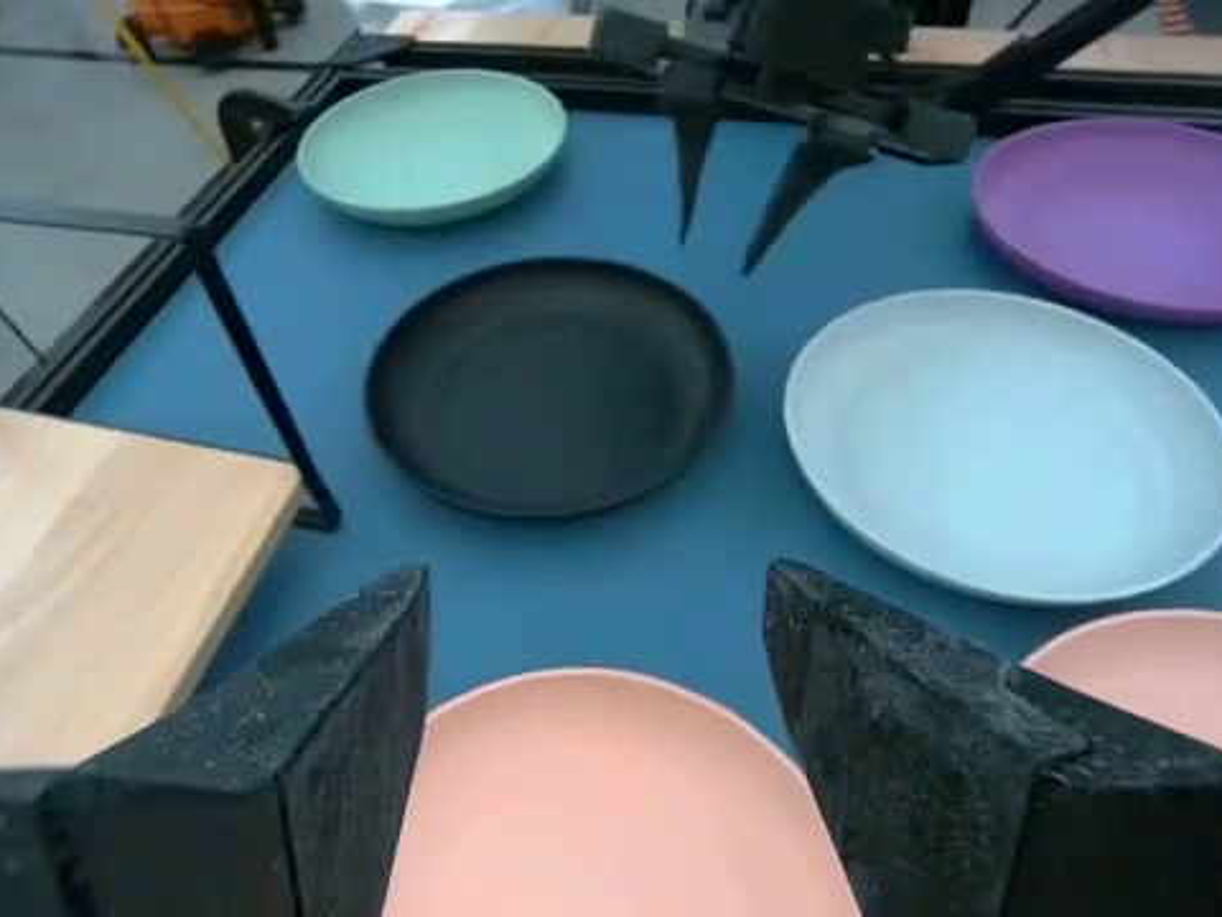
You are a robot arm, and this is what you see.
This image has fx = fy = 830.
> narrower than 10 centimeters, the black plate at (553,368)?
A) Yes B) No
B) No
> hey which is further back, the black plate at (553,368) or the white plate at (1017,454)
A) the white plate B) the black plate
B) the black plate
